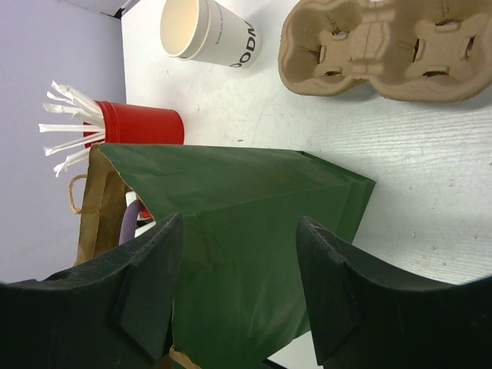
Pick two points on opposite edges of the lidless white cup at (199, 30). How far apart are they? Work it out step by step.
Actual size ≈ 13.7 cm
Edge pixels: (161, 25), (259, 38)
Size in the image = sqrt((259 - 161)^2 + (38 - 25)^2) = 99 px
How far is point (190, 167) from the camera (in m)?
0.221
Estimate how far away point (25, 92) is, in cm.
65.7
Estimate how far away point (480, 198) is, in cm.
27.7
